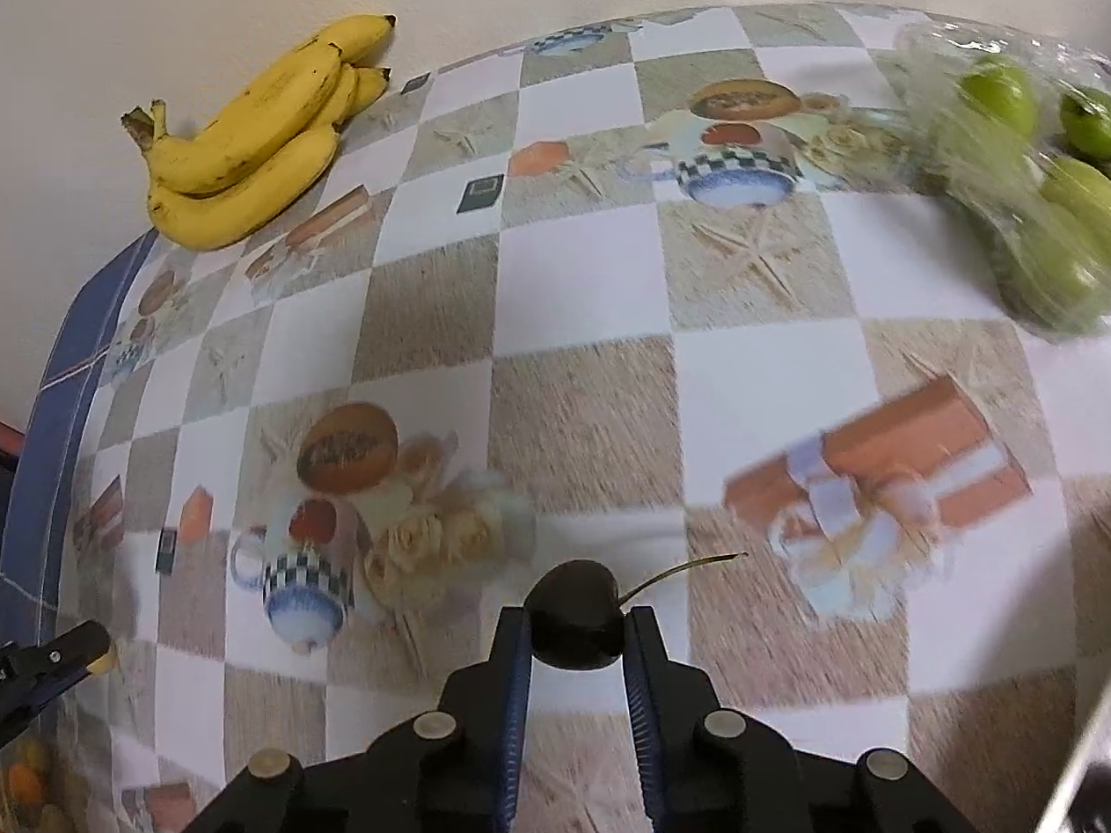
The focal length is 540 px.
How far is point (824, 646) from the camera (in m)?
0.138
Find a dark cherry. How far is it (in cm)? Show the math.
Pixel: (575, 616)
Endpoints: (564, 563), (585, 670)
Span in the image = √((585 − 564)² + (670 − 563)²) = 109 px
Physical span ≈ 2.7 cm
Depth = focal length × physical span ÷ span in the image = 540 × 2.7 ÷ 109 = 13.4 cm
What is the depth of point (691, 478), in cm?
16.3
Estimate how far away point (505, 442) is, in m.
0.185
